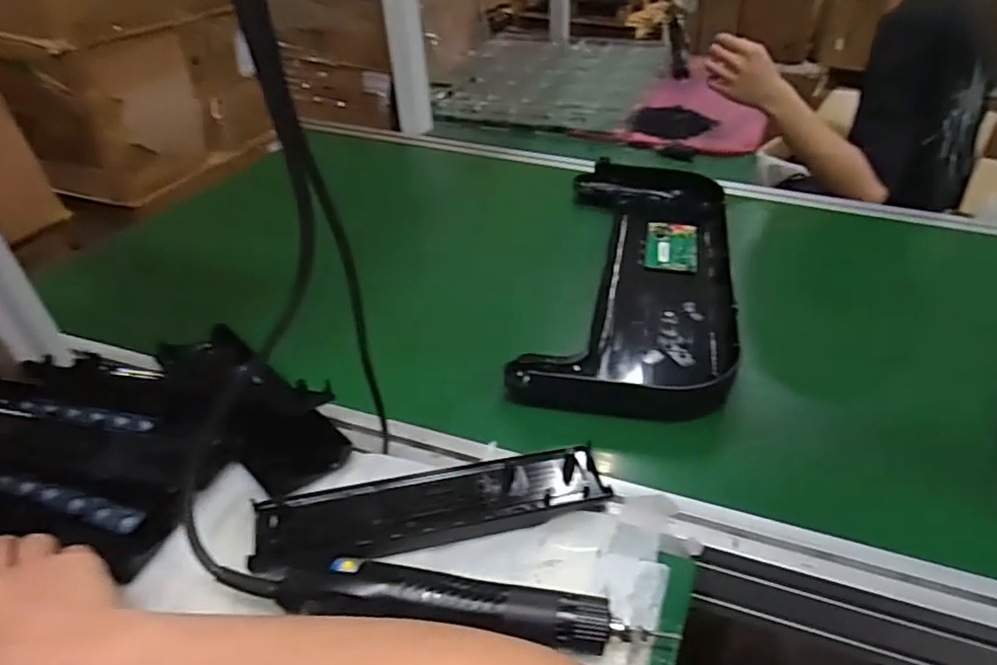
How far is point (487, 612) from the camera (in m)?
0.362
